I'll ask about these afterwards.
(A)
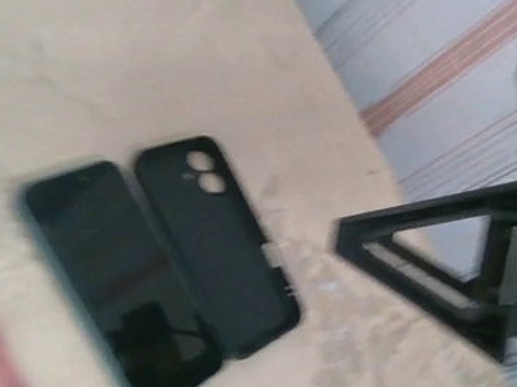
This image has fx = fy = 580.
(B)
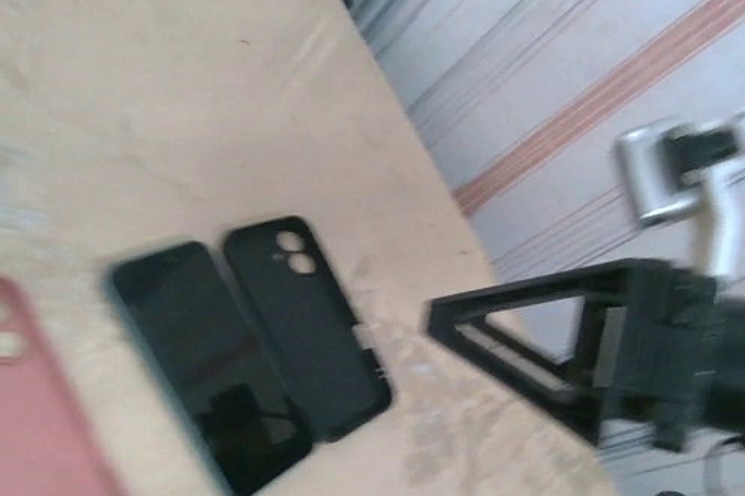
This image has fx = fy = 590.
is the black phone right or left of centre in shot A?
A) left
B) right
A
